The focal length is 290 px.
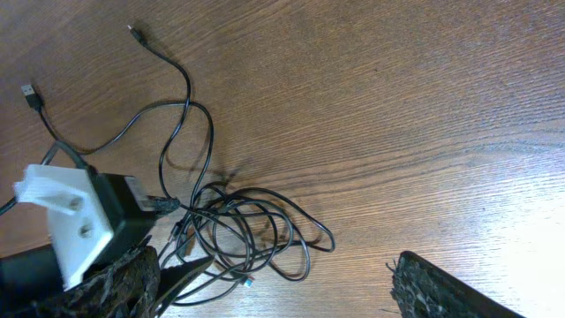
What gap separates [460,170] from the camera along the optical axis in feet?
0.77

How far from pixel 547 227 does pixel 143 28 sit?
0.41 m

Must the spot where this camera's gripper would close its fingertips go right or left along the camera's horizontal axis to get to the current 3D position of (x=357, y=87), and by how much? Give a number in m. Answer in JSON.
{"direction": "right", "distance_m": 0.067}

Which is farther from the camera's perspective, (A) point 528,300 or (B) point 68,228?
(A) point 528,300

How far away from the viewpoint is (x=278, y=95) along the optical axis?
272 millimetres

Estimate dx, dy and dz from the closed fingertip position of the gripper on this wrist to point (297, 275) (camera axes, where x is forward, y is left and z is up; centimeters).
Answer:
(22.1, -2.0, -9.4)

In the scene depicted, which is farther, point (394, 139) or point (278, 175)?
point (278, 175)

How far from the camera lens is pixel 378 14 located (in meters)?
0.23

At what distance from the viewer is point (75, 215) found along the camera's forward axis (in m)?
0.17

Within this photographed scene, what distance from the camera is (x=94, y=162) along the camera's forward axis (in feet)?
1.25

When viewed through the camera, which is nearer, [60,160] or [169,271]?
[169,271]

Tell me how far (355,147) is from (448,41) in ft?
0.35

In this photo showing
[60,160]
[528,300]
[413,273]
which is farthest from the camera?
[60,160]

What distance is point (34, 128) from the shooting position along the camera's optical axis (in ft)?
1.33

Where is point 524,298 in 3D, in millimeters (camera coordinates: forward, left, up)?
(242, -208, -119)

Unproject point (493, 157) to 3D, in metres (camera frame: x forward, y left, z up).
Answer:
(0.224, -0.169, 0.000)

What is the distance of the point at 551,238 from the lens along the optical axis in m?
0.22

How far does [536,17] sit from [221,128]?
0.27 metres

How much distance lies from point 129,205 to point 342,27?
0.21 metres

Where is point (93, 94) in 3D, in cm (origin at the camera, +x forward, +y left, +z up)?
(35.2, 23.1, 7.9)

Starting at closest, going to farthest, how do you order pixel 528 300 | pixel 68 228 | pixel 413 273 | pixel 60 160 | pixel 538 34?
pixel 413 273
pixel 68 228
pixel 538 34
pixel 528 300
pixel 60 160

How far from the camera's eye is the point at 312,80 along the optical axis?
257mm

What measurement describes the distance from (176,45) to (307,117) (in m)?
0.16

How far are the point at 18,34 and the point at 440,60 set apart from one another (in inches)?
19.62

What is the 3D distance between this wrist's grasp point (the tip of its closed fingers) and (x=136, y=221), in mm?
121

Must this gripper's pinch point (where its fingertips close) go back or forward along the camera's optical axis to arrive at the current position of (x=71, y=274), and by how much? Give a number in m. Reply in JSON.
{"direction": "forward", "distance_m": 0.078}

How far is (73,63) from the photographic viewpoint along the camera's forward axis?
351 millimetres
